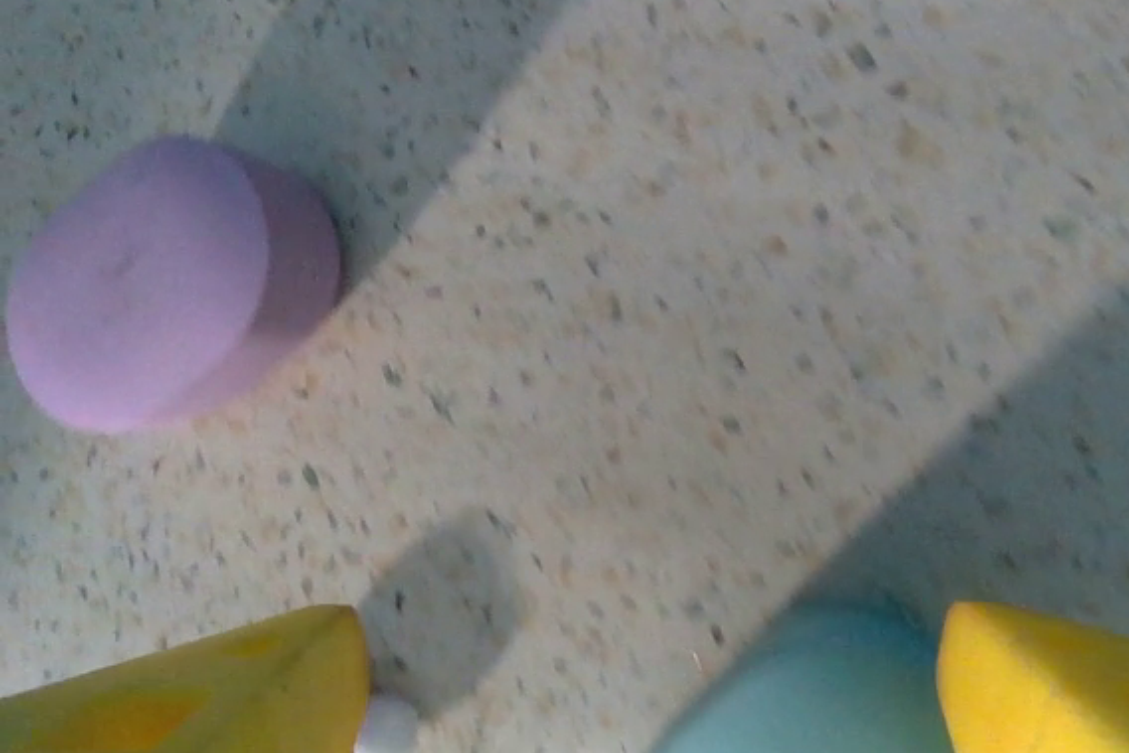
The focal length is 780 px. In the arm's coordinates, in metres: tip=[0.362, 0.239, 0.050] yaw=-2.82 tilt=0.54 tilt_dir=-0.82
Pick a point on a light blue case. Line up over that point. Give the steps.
Light blue case: at (786, 736)
Where the gripper would land: (705, 568)
Gap right in the picture ~ 0.015 m
Gap up in the picture ~ -0.015 m
Picture right, in the arm's axes = (cos(yaw), sin(yaw)) = (cos(-2.82), sin(-2.82)) = (-0.949, -0.316)
Picture up, in the arm's axes = (-sin(yaw), cos(yaw)) = (0.316, -0.949)
Move = gap right * picture right + gap up * picture up = 0.015 * (-0.949, -0.316) + (-0.015) * (0.316, -0.949) = (-0.019, 0.009) m
Target = tip + move = (0.362, 0.239) + (-0.019, 0.009) = (0.343, 0.248) m
Distance to move = sqrt((-0.019)**2 + 0.009**2) = 0.021 m
Lined up to begin with (within 0.02 m)? 0.021 >= 0.02, so no
